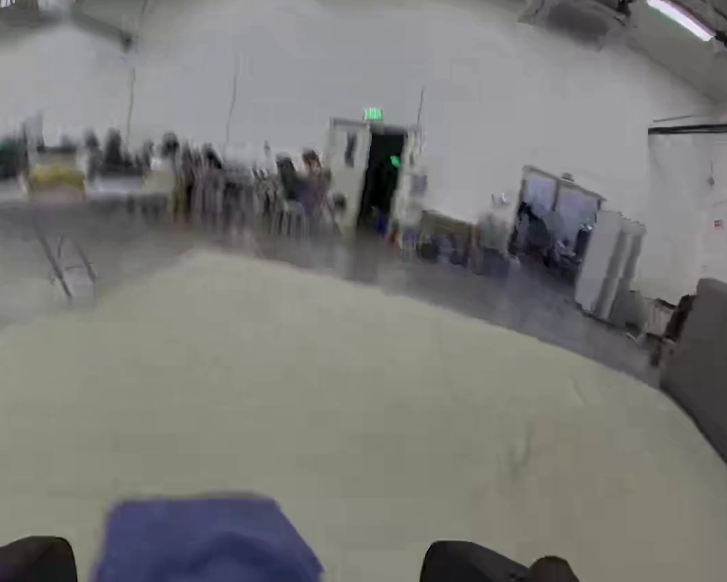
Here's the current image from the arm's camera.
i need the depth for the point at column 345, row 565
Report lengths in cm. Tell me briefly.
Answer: 29.9 centimetres from the camera.
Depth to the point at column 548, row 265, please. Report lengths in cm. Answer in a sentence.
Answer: Its depth is about 798.8 centimetres.
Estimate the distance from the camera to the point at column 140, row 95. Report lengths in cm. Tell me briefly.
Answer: Roughly 700.5 centimetres.
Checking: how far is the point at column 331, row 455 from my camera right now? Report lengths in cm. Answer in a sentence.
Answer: It's roughly 44.9 centimetres from the lens.
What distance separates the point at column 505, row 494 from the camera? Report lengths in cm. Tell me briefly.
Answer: About 47.4 centimetres.
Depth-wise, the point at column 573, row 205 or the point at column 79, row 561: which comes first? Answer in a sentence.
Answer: That would be the point at column 79, row 561.
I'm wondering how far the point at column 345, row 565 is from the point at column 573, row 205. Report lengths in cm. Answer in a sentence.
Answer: I get 859.7 centimetres.
